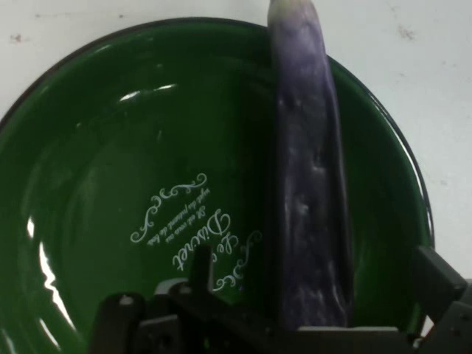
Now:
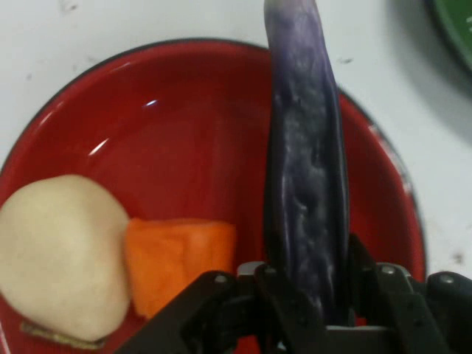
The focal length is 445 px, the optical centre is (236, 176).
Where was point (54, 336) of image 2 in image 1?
out of view
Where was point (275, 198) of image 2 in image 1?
moved
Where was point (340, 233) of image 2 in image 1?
moved
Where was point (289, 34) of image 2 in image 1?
moved
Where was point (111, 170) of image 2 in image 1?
out of view
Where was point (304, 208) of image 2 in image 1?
moved
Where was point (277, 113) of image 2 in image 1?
moved
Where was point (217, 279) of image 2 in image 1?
on the gripper
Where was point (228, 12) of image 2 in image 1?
out of view
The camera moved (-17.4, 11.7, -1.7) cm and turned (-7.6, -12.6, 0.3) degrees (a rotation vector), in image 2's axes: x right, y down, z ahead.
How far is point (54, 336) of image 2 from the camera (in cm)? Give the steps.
Match in image 1: out of view, so can't triangulate
Depth by eye: about 23.6 cm
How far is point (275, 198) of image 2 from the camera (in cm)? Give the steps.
Match in image 1: it moved, so can't triangulate
Depth by eye: about 16.9 cm
